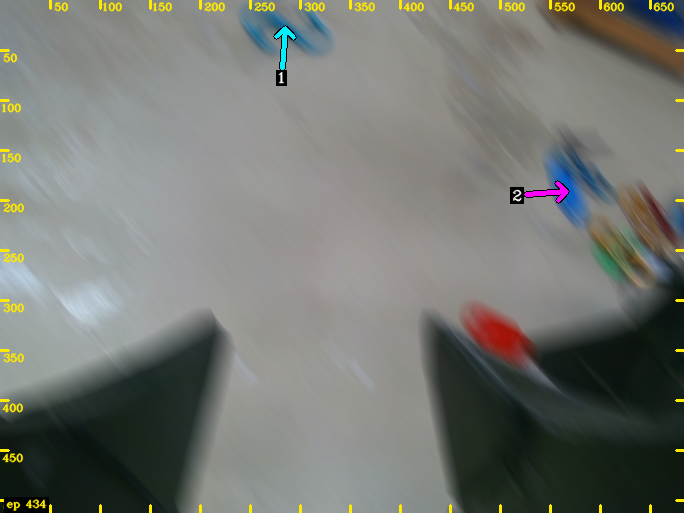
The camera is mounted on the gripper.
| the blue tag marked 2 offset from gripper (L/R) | right: 18.5 cm |
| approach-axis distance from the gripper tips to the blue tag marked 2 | 18.1 cm |
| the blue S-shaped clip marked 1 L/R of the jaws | left |
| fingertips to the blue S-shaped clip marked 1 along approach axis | 21.1 cm |
